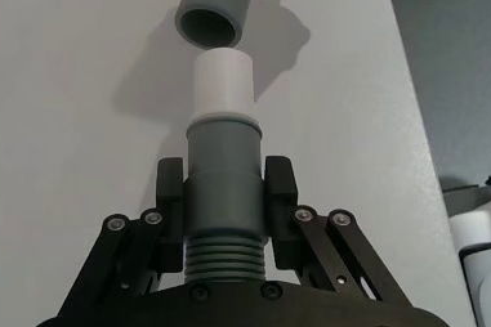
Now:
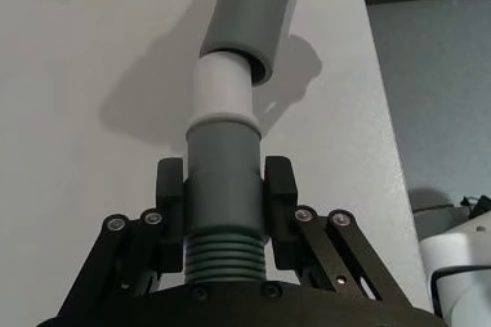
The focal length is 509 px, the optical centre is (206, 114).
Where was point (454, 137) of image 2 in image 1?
[477, 117]
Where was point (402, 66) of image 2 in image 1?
[422, 48]
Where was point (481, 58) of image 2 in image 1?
out of view
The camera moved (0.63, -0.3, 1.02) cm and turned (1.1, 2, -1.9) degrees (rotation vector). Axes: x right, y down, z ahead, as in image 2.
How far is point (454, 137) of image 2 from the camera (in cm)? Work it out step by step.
Same point in image 1: (477, 117)
Lens distortion: small
Corrected for the turn = (477, 117) rotated by (-1.1, -2, 1.9) degrees = (454, 135)
Shift in y = 135 − 137 = -2 px, too small to triangulate
Estimated depth ≈ 113.1 cm
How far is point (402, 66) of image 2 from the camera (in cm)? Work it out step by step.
Same point in image 1: (422, 48)
Lens distortion: small
Corrected for the turn = (422, 48) rotated by (-1.1, -2, 1.9) degrees = (403, 66)
Shift in x = 403 − 402 = 1 px, too small to triangulate
Estimated depth ≈ 126.8 cm
